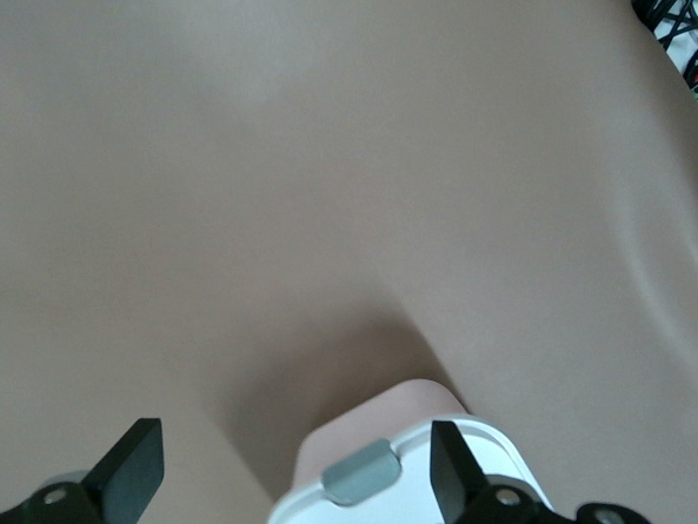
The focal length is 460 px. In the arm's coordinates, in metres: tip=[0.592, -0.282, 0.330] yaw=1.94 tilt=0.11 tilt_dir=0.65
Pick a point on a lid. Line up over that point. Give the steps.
Lid: pixel (372, 502)
Where the gripper would land: (306, 271)
Gap right in the picture ≈ 0.052 m
Gap up in the picture ≈ -0.168 m
Picture right, in the arm's axes = (cos(yaw), sin(yaw)) = (cos(1.94), sin(1.94)) = (-0.361, 0.933)
Picture up, in the arm's axes = (-sin(yaw), cos(yaw)) = (-0.933, -0.361)
Move = gap right × picture right + gap up × picture up = 0.052 × (-0.361, 0.933) + (-0.168) × (-0.933, -0.361) = (0.138, 0.109) m
Goal = tip + move = (0.592, -0.282) + (0.138, 0.109) = (0.730, -0.173) m
Distance to move = √(0.138² + 0.109²) = 0.176 m
Lined up before the move (within 0.02 m)? 0.176 ≥ 0.02, so no
